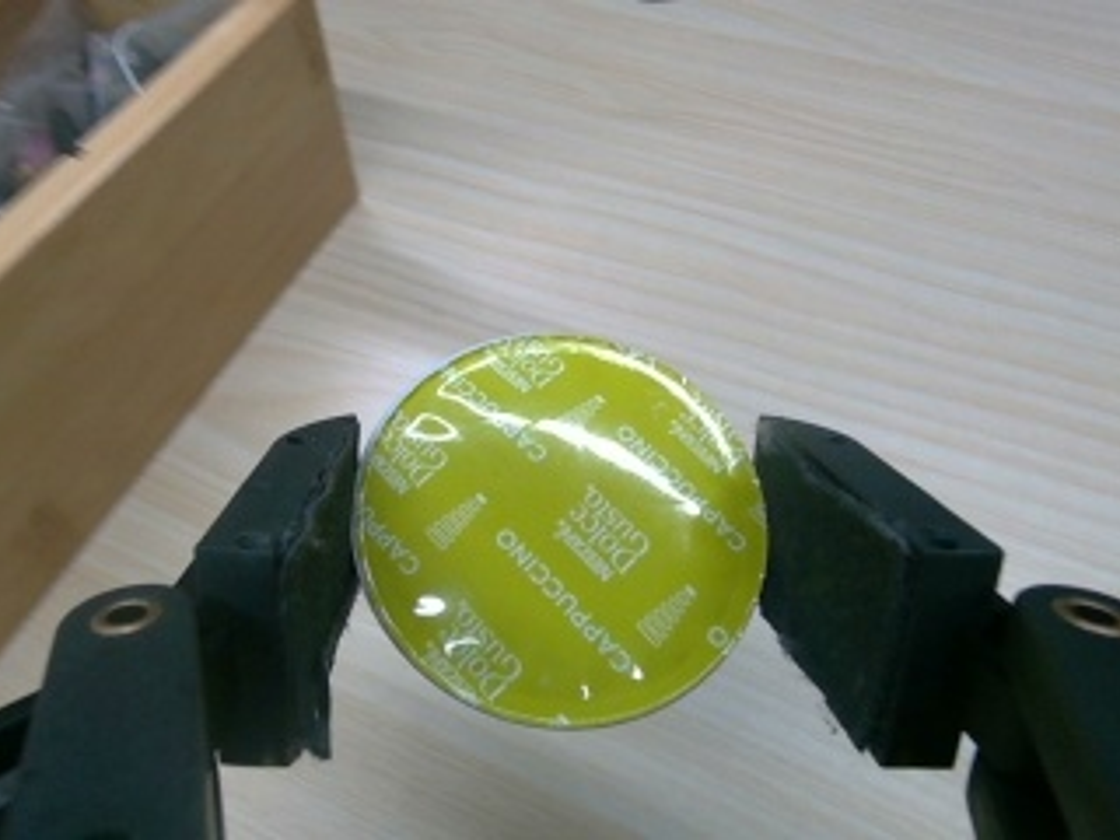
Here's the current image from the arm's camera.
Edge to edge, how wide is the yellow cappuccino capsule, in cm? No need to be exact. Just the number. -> 5
